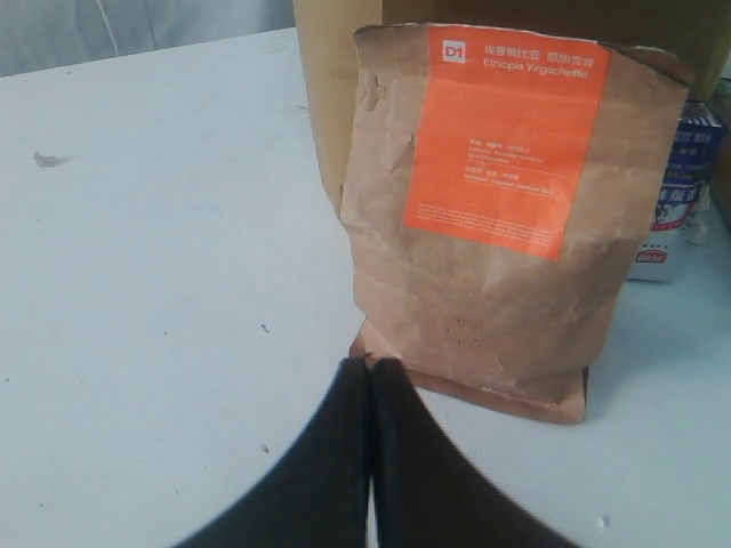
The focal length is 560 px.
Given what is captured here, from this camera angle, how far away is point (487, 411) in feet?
0.890

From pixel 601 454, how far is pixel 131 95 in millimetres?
537

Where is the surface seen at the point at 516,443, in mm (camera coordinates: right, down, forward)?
(70, 89, 257)

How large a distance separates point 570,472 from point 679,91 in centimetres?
16.0

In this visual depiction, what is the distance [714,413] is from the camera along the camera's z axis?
266 millimetres

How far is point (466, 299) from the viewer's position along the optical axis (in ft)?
0.782

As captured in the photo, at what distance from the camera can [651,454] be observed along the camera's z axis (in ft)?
0.823

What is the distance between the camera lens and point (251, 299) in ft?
1.104

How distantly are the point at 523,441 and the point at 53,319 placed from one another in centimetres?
26.7

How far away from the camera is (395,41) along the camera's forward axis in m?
0.215

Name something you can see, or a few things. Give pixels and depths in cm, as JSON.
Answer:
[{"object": "small kraft pouch", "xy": [503, 230], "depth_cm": 22.3}]

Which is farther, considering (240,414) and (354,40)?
(240,414)

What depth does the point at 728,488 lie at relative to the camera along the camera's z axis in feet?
0.779

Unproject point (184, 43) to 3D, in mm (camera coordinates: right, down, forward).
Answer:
(-225, -258, 712)

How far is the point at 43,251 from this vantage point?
1.246 feet

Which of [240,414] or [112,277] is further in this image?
[112,277]

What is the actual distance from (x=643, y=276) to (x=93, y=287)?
33.3 cm

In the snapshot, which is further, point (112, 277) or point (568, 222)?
point (112, 277)
